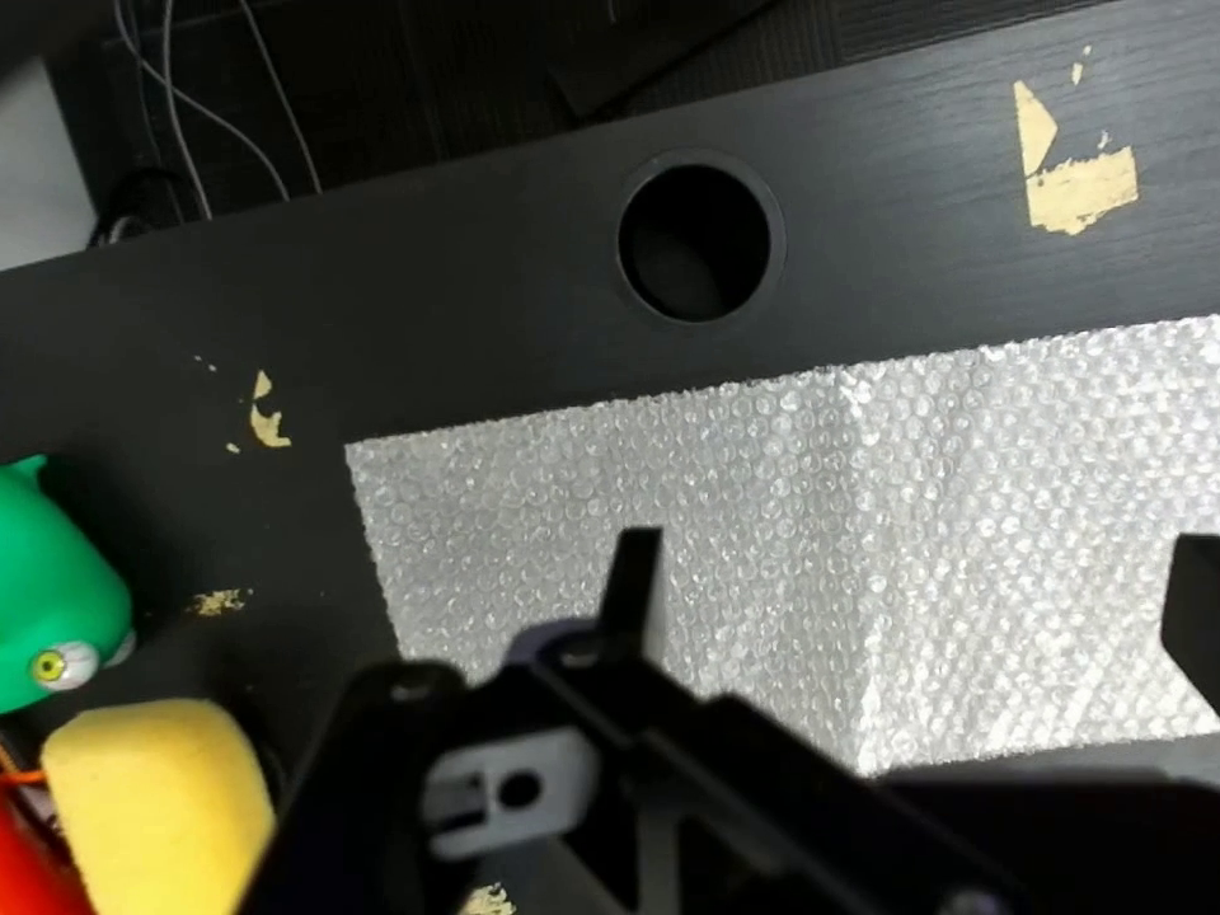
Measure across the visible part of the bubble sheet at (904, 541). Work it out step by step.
Real size ≈ 21.1 cm
Edges: (879, 362), (935, 761)
Size in pixels = √((935 - 879)² + (761 - 362)²) = 403 px
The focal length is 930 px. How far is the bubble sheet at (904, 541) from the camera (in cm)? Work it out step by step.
Depth = focal length × real size / size in pixels = 930 × 21.1 / 403 = 48.7 cm
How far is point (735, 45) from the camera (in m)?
1.152
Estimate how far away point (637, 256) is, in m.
0.463
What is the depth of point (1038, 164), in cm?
43.3
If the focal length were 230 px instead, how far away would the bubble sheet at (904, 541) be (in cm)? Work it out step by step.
Depth = focal length × real size / size in pixels = 230 × 21.1 / 403 = 12.0 cm
